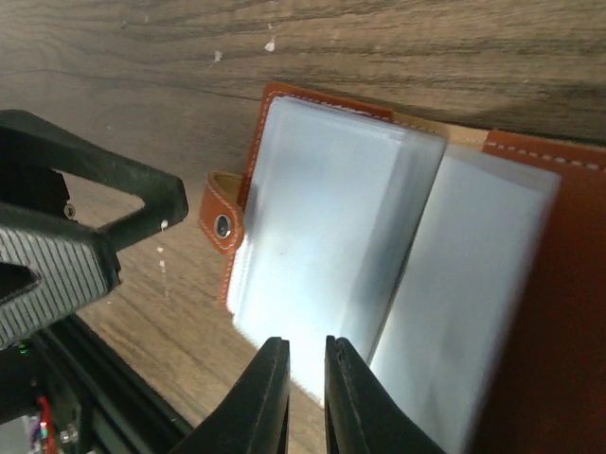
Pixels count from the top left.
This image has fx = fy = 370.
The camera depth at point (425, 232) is 4 inches.
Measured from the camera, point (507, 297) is 3 inches away.
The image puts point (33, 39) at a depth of 12 inches.
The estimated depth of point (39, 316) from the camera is 3 inches.
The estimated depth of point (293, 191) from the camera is 5 inches.
